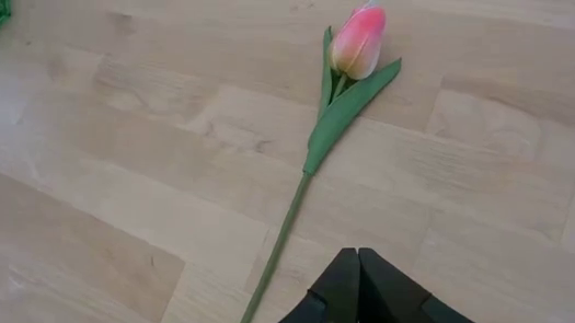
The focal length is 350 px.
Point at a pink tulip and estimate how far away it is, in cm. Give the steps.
Pixel: (354, 49)
Edges: (341, 28), (380, 48)
Size in the image = sqrt((380 - 341)**2 + (48 - 28)**2) = 44 px
Real size ~ 2.9 cm
Depth = focal length * real size / size in the image = 350 * 2.9 / 44 = 23.1 cm
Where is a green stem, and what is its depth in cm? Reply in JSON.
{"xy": [291, 217], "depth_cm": 24.3}
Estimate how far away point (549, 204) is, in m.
0.20
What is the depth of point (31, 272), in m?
0.29
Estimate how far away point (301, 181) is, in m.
0.25
